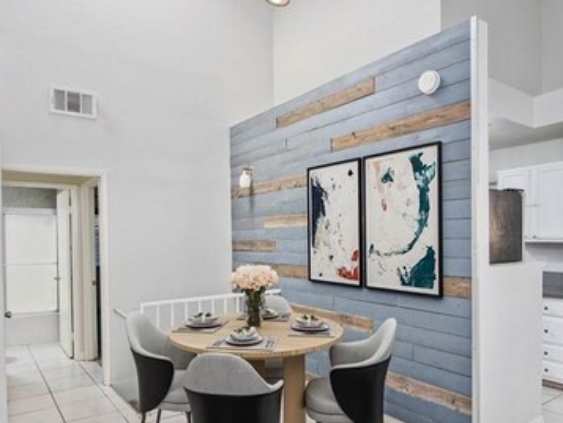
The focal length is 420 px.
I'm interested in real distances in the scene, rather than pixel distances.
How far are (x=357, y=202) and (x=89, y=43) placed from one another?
322 centimetres

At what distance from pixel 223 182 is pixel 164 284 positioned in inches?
57.2

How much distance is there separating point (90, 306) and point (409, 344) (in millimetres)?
3813

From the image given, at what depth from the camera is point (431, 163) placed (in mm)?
2947

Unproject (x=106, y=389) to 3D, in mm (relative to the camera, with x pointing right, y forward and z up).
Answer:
(-1759, 4014, -1783)

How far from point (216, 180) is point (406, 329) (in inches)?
118

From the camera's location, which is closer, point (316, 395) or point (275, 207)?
point (316, 395)

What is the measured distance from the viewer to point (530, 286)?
3.09 meters

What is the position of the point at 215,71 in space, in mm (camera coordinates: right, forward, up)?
(-826, 5248, 1692)

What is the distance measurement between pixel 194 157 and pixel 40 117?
5.39ft

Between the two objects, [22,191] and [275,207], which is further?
[22,191]

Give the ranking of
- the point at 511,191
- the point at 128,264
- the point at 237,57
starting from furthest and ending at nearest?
1. the point at 237,57
2. the point at 128,264
3. the point at 511,191

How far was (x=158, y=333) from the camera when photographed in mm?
2985

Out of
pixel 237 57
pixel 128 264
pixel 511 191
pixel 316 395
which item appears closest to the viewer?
pixel 316 395

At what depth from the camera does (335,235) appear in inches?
148

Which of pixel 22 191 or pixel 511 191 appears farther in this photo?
pixel 22 191

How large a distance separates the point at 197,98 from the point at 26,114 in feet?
6.09

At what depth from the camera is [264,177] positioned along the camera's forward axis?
4.69 meters

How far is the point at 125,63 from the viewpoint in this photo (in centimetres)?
460

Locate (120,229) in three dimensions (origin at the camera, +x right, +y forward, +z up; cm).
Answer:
(-172, 441, -21)

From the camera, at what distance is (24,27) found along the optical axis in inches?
160

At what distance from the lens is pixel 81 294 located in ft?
16.2

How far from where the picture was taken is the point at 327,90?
3.89 meters
